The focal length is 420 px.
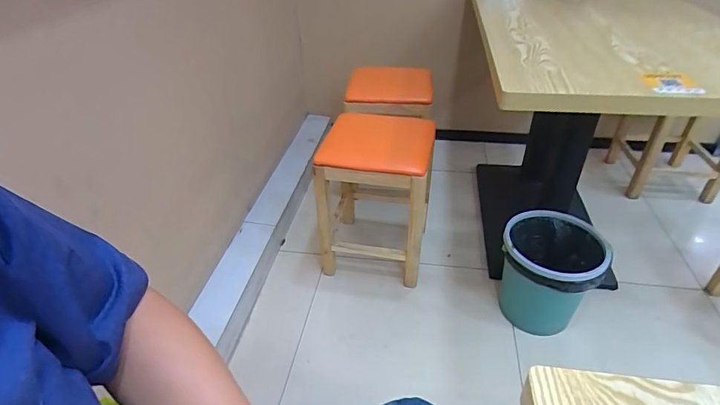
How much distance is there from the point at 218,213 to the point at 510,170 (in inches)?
52.38

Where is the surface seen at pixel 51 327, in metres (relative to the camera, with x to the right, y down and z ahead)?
(-0.189, 0.077, 0.259)

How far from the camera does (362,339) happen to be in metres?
1.188

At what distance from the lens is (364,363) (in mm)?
1130

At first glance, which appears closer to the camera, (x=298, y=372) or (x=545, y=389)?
(x=545, y=389)

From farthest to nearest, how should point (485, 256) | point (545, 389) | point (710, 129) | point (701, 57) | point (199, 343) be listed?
point (710, 129) > point (485, 256) > point (701, 57) > point (199, 343) > point (545, 389)

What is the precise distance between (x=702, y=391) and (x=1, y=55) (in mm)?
1948

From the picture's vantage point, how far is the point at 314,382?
109.5cm

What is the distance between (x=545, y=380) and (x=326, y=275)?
1087 mm

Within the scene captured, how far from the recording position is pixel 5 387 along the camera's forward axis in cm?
19.9

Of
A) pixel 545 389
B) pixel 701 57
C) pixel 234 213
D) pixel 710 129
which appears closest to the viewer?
pixel 545 389

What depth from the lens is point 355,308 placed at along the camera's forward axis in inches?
50.03

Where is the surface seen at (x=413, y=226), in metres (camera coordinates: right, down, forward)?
(0.155, 0.071, 1.238)

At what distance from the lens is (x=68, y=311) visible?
0.899 feet

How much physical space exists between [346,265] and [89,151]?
3.075 ft

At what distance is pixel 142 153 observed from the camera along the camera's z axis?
1352 millimetres

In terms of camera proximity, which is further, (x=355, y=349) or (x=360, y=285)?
(x=360, y=285)

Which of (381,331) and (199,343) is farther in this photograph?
(381,331)

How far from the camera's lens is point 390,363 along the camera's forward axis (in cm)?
113.1

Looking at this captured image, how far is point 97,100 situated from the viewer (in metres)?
1.363

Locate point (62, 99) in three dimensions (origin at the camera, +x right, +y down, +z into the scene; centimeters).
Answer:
(-100.0, -34.8, 142.1)

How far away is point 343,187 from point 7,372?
1275mm

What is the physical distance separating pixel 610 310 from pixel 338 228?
957 millimetres
